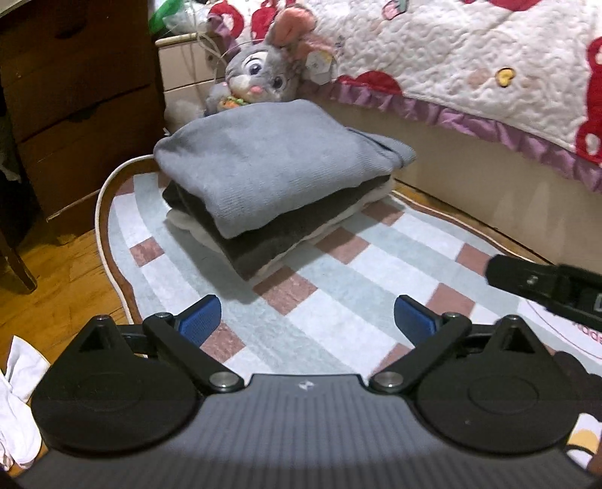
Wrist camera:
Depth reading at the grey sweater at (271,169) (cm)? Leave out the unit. 34.1
